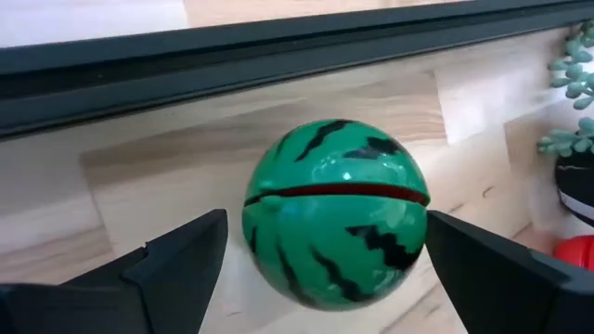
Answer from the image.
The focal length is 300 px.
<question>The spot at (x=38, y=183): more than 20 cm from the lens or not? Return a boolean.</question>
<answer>False</answer>
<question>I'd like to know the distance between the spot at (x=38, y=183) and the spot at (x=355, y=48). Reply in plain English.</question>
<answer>Best guess: 12.7 cm.</answer>
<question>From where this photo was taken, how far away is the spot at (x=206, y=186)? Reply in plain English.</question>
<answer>Roughly 11.9 cm from the viewpoint.</answer>
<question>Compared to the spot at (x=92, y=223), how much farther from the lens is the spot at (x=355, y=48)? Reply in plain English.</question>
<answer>Around 2.6 cm, I think.</answer>
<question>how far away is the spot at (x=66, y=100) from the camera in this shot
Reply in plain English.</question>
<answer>8.5 cm.</answer>
